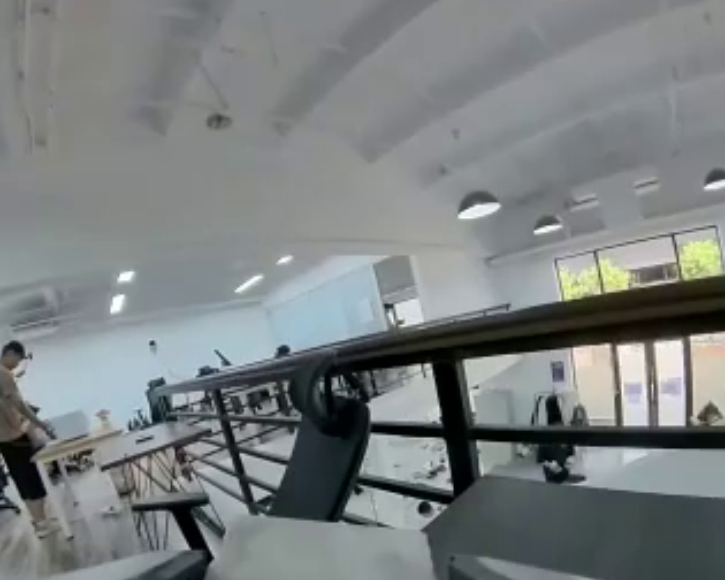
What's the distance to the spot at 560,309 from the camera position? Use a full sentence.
From where the picture was taken, the spot at 560,309 is about 0.52 meters away.
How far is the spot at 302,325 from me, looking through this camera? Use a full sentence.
The camera is separated from the spot at 302,325 by 6.21 meters.
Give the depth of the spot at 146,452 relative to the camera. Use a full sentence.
The distance between the camera and the spot at 146,452 comes out to 1.41 meters.
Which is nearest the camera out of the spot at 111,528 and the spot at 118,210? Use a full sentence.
Checking the spot at 111,528 against the spot at 118,210, the one with less depth is the spot at 111,528.
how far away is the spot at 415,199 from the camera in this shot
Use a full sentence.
From the look of it, the spot at 415,199 is 5.98 meters from the camera.
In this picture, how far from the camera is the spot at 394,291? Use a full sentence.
From the viewpoint of this photo, the spot at 394,291 is 6.02 meters away.
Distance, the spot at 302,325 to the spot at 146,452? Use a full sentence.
Taking depth into account, the spot at 302,325 and the spot at 146,452 are 4.81 meters apart.
